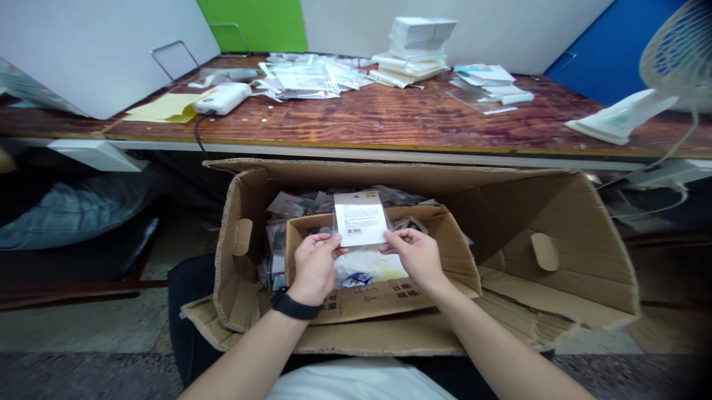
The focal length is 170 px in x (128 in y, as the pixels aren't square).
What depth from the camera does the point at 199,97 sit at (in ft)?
1.163

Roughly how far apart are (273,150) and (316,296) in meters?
0.336

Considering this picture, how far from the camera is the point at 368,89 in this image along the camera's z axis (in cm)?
48.4

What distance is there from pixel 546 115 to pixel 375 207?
52.3 centimetres

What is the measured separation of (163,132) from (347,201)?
1.326 feet

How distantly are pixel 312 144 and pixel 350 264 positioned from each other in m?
0.374

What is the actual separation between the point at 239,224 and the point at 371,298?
307 mm

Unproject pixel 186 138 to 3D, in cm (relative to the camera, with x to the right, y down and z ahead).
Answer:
(-32.2, -16.3, 34.7)

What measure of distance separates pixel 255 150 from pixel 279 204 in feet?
0.793

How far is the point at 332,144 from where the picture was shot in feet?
1.118

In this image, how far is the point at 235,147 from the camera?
0.338m

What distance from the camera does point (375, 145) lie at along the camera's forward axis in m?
0.338

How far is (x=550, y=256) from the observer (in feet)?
1.103

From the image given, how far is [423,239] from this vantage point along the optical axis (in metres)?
0.268

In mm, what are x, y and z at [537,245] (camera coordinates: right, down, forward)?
(372, 119, 340)

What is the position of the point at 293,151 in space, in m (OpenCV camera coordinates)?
(-0.109, -0.129, 0.349)

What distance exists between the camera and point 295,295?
0.701 feet

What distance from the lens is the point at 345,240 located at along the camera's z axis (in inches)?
11.87
